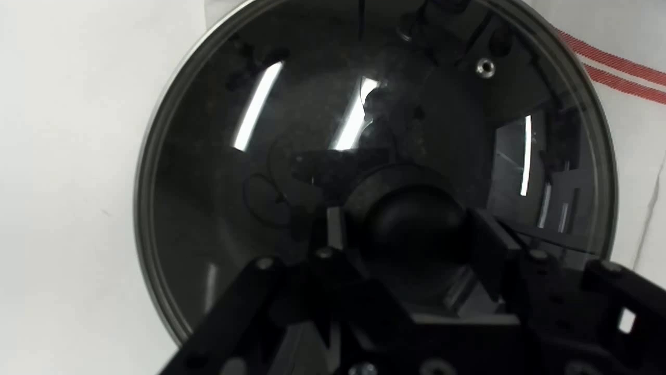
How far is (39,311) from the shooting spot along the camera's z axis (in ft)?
1.003

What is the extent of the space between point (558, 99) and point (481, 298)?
0.119 metres

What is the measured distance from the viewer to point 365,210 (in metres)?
0.162

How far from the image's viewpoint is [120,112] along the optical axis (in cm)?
29.2

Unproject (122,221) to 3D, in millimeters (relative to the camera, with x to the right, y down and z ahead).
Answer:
(-167, 26, 303)

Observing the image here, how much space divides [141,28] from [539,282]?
30.7 centimetres

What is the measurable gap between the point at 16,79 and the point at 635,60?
1.602ft

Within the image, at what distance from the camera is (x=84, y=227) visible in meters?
0.300

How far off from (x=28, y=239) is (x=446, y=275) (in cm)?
31.6

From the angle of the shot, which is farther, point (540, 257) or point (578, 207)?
point (578, 207)

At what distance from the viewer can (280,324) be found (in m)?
0.114

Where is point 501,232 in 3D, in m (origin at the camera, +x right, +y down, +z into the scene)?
(0.063, 0.016, 0.143)

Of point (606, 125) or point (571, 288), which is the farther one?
point (606, 125)

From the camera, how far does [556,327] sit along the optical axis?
8.6 centimetres

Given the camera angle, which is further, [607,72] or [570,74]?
[607,72]

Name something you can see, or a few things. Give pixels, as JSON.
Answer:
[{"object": "small metal vent ring", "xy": [485, 68]}]

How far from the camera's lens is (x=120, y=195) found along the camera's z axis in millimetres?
300

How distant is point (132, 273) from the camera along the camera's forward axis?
309 millimetres
